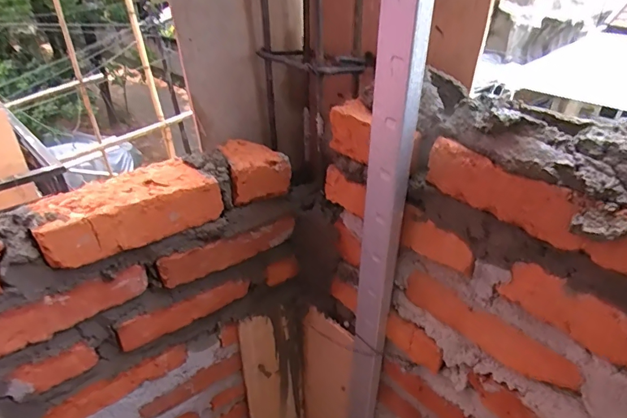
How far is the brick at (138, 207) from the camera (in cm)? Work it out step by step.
Endpoints: (35, 241), (217, 182)
Actual size ≈ 21.3 cm
Size in pixels = √((217 − 35)² + (241 − 182)²) = 191 px
Focal length ≈ 430 px
Depth = focal length × actual size ÷ size in pixels = 430 × 21.3 ÷ 191 = 48.0 cm
